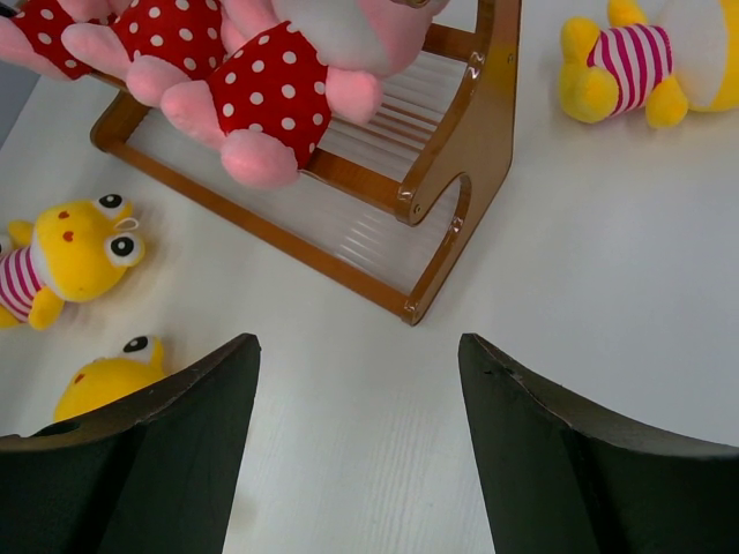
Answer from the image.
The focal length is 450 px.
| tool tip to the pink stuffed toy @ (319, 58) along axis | 0.199 meters |
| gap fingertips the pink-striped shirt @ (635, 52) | 0.389 meters |
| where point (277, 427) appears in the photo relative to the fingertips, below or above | below |
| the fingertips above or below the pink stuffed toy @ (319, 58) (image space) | below |
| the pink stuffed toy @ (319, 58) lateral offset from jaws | left by 0.026 meters |
